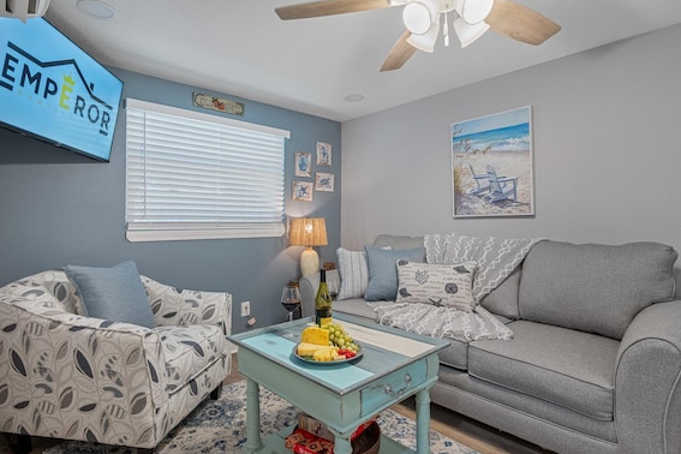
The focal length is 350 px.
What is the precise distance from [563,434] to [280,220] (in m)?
2.67

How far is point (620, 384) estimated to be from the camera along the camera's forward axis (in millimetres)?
1423

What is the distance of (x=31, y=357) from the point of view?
1.55 m

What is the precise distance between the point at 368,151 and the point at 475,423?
2.65 m

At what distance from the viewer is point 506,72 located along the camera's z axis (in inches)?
107

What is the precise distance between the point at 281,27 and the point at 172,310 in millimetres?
1884

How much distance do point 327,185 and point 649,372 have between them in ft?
9.91

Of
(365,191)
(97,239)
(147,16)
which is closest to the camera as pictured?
(147,16)

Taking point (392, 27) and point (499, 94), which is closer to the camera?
point (392, 27)

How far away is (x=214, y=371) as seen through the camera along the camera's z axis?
2056 millimetres

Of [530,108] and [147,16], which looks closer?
[147,16]

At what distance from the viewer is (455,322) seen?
211cm

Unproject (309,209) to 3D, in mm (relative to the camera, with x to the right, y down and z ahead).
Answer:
(-331, -185, 3712)

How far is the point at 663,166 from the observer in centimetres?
211

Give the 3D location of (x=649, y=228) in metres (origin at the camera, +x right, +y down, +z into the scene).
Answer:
(1.88, 0.01, 2.17)

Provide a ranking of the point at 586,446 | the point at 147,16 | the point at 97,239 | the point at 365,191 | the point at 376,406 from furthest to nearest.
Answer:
1. the point at 365,191
2. the point at 97,239
3. the point at 147,16
4. the point at 586,446
5. the point at 376,406

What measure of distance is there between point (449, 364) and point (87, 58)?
2722 mm

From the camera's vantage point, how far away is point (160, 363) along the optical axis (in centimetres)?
160

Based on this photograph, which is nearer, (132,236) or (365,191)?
(132,236)

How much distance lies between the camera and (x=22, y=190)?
7.14ft

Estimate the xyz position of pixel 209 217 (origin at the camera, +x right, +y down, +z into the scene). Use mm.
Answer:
(-1127, -78, 3025)

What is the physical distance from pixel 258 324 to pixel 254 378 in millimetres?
1811

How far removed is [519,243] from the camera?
2.49 metres
